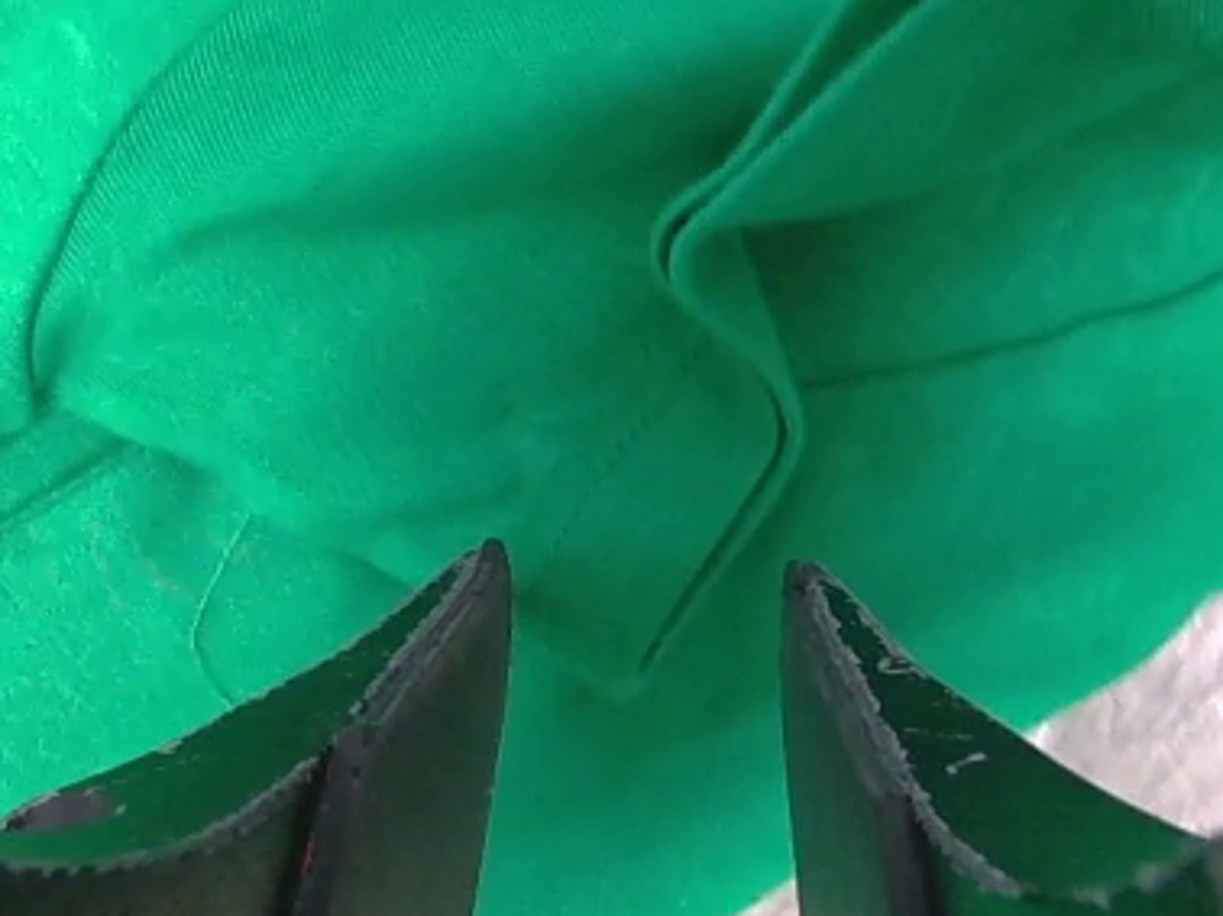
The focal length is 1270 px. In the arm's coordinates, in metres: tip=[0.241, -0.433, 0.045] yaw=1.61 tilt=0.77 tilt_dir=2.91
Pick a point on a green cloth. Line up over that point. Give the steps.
Green cloth: pixel (292, 121)
Where the gripper would land: (618, 553)
Offset right in the picture ≈ -0.038 m
Offset up in the picture ≈ 0.054 m
Picture right, in the arm's axes = (cos(yaw), sin(yaw)) = (cos(1.61), sin(1.61)) = (-0.039, 0.999)
Picture up, in the arm's axes = (-sin(yaw), cos(yaw)) = (-0.999, -0.039)
Move = offset right × picture right + offset up × picture up = -0.038 × (-0.039, 0.999) + 0.054 × (-0.999, -0.039) = (-0.052, -0.040) m
New position = tip + move = (0.241, -0.433) + (-0.052, -0.040) = (0.189, -0.473) m
Length of the move = √((-0.052)² + (-0.040)²) = 0.066 m
Lined up already (within 0.02 m)? 0.066 ≥ 0.02, so no
